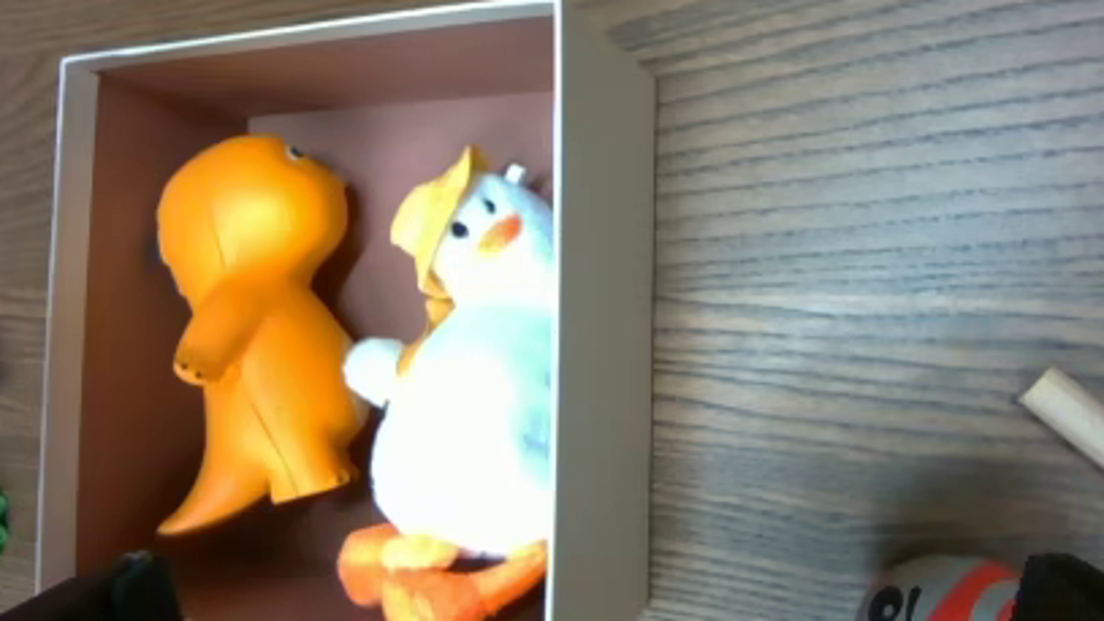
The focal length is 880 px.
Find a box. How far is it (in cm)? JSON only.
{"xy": [381, 90], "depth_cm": 33.7}
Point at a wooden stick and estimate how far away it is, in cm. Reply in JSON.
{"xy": [1097, 432], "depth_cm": 25.1}
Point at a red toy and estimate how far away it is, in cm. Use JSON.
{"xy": [934, 611], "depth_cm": 23.2}
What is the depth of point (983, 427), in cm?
27.6
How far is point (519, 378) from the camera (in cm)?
26.8
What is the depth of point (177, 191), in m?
0.321
